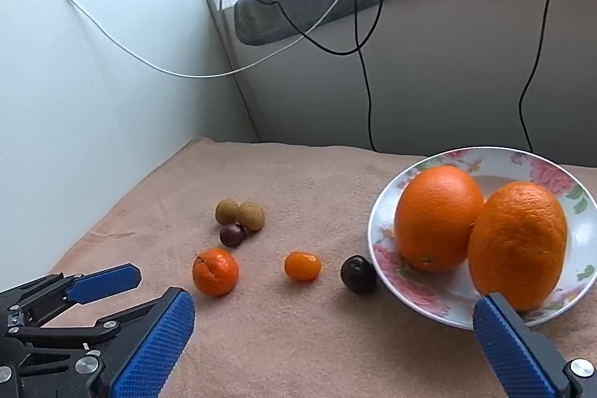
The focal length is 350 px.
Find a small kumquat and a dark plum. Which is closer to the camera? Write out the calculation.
Small kumquat: at (302, 265), depth ≈ 25.9 cm
Dark plum: at (359, 275), depth ≈ 23.4 cm
Comparison: 23.4 < 25.9
Closer: dark plum
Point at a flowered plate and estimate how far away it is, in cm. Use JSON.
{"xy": [582, 201], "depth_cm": 21.4}
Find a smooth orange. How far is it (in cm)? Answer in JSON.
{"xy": [436, 218], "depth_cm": 20.1}
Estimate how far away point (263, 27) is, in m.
0.499
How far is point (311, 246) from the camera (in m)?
0.293
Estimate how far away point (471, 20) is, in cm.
36.1
